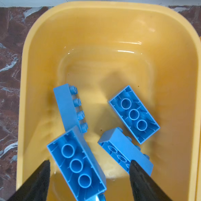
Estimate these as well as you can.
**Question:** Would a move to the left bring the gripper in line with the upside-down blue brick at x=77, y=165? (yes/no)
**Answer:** yes

